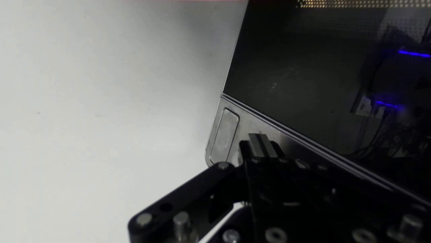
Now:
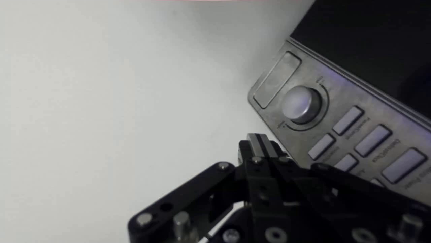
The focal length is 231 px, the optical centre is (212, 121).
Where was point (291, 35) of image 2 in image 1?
[224, 91]
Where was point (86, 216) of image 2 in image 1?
out of view
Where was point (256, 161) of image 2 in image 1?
on the gripper
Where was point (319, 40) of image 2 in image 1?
[247, 93]
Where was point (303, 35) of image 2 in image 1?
[233, 90]
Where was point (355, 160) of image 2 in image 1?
hidden
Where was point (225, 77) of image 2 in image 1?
[175, 149]
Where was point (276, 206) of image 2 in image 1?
on the gripper
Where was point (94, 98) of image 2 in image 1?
[40, 225]
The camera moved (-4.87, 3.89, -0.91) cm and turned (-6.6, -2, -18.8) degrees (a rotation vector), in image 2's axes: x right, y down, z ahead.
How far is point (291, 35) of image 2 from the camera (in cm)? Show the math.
Match in image 1: (224, 91)
Lens distortion: small
Corrected for the turn = (224, 91) rotated by (6.6, 2, 18.8) degrees = (246, 71)
Shift in x = 246 - 291 = -45 px
Pixels from centre = 246 - 212 = 34 px
Depth = (focal length × move right - pixels from centre × move ahead) / shift = (231 × (-4.87) - 34 × (-0.91)) / (-45) = (-1124.97 - (-30.94)) / (-45) = -1094.03 / (-45) = 24.3 cm
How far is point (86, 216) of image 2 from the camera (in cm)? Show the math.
Match in image 1: out of view, so can't triangulate
Depth ≈ 33.2 cm
